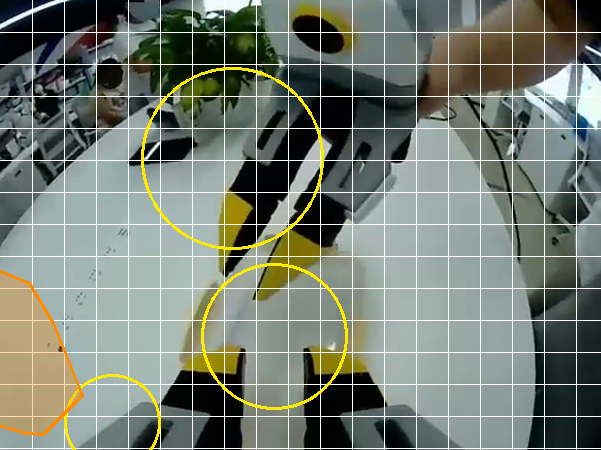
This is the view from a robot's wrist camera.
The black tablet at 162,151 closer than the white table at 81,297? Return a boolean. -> false
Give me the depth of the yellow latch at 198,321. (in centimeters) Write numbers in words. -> twenty-two centimetres
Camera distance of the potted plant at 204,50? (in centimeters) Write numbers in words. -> thirty-six centimetres
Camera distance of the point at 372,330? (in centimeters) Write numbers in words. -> twenty-two centimetres
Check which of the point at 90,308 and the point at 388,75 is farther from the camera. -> the point at 90,308
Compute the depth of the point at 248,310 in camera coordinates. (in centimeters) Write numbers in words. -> twenty-four centimetres
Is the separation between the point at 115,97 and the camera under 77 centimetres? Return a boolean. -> false
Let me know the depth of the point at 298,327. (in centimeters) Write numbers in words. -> twenty-two centimetres
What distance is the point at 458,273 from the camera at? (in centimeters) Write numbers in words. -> twenty-five centimetres
